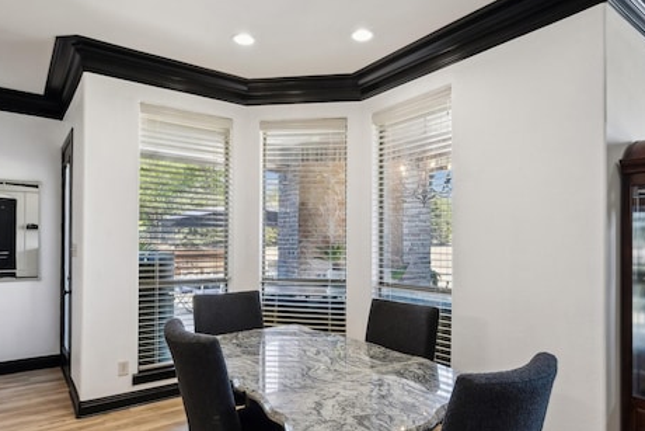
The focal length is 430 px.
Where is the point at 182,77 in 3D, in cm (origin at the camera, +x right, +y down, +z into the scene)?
(-121, -118, 377)

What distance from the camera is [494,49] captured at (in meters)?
2.93

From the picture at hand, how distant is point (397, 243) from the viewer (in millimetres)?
3639

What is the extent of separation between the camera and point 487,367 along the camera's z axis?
2.82 meters

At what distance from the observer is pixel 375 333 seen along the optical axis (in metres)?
2.67

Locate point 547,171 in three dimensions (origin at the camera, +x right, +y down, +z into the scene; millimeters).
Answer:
(1336, -252, 2587)

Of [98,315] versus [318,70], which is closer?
[98,315]

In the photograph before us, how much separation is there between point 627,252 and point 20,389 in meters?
4.82

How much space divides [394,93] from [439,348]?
211 cm

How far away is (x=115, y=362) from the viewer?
11.0ft

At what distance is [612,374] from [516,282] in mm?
686

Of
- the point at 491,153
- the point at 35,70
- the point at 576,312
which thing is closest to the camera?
the point at 576,312

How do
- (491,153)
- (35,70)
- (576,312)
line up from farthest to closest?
(35,70) > (491,153) > (576,312)

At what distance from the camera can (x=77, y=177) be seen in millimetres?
3459

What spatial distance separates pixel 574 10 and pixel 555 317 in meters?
1.75

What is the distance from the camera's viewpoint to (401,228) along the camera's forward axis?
361 centimetres

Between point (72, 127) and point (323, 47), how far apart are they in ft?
7.87

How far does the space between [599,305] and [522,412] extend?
142 cm

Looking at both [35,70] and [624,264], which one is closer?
[624,264]

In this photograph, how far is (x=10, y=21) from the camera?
2.98 metres

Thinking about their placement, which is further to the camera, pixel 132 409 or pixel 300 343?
pixel 132 409

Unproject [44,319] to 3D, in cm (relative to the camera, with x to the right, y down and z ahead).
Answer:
(-291, 109, 438)

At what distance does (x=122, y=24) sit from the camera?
3.02 metres
